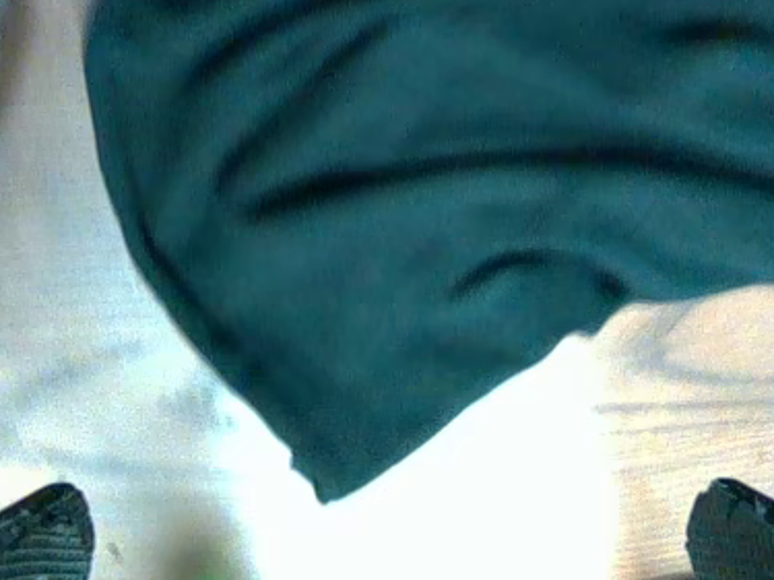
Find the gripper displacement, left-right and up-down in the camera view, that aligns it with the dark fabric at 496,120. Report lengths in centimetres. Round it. 4 centimetres right and 1 centimetre up should do it.
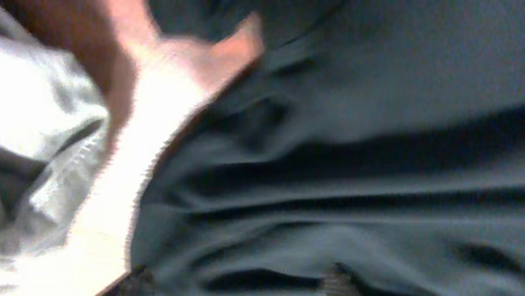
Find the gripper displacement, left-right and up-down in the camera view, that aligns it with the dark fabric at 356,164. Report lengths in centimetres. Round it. 6 centimetres right and 1 centimetre up should do it.
